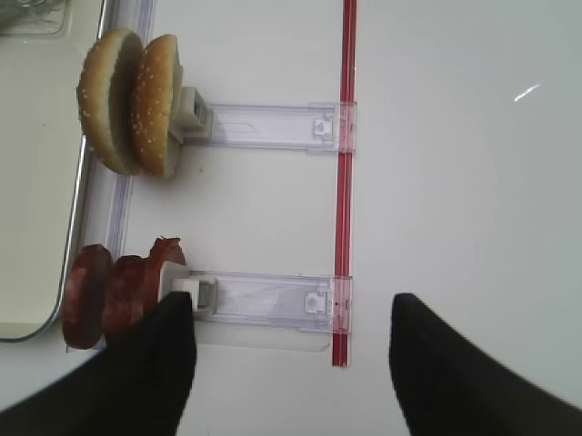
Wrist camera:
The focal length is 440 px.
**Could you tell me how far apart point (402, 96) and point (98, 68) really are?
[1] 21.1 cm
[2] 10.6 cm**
[1] 21.1 cm

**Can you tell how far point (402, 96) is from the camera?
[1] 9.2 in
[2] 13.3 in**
[2] 13.3 in

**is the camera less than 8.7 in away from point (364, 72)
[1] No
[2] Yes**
[1] No

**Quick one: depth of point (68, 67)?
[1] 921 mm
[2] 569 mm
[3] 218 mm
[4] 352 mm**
[4] 352 mm

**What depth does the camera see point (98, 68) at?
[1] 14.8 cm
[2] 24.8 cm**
[2] 24.8 cm

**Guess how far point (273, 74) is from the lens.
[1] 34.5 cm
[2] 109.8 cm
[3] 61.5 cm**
[1] 34.5 cm

